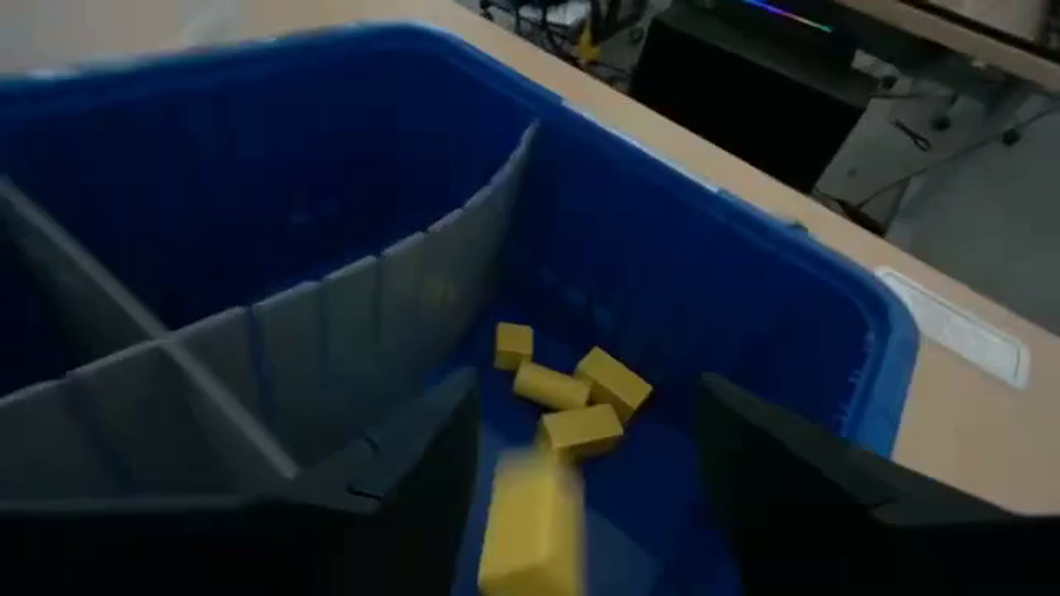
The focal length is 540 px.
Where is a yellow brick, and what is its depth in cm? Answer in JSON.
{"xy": [580, 432], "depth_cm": 38.8}
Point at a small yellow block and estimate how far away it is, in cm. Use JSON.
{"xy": [620, 389], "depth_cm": 42.1}
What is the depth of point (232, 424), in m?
0.201
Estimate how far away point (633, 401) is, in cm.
41.6
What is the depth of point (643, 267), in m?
0.402
